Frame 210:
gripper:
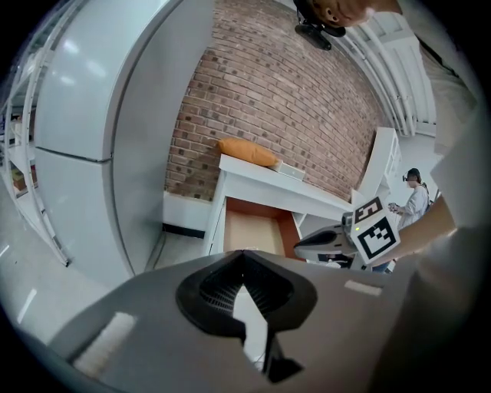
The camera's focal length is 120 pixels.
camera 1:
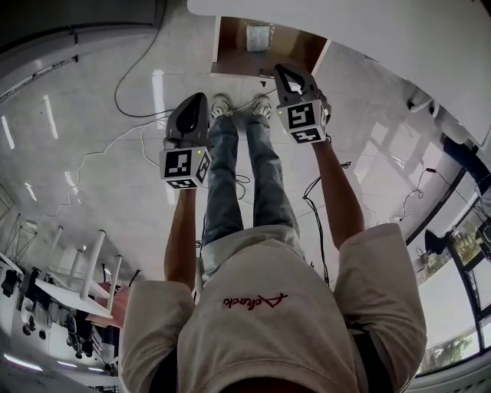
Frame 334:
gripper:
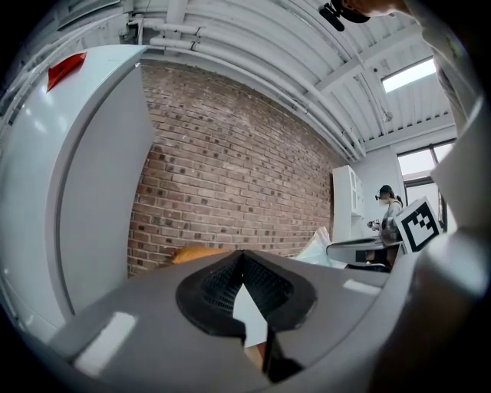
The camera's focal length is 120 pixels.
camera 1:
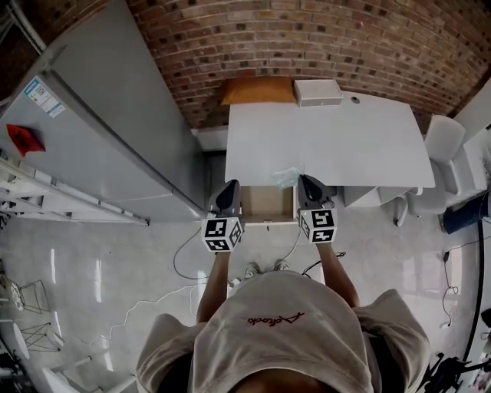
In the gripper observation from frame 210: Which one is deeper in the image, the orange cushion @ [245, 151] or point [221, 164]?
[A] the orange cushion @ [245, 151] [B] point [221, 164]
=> A
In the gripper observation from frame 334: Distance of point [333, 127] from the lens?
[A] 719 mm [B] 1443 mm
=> B
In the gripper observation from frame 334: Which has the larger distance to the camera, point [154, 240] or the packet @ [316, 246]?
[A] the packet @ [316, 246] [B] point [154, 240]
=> B
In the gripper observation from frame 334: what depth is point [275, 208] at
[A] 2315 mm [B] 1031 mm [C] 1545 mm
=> B
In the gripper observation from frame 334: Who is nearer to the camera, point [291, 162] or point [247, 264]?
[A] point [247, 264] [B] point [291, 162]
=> A
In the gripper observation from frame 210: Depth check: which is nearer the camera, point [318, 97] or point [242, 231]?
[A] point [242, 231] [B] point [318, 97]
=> A
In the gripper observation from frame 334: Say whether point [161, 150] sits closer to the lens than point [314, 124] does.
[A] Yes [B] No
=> A
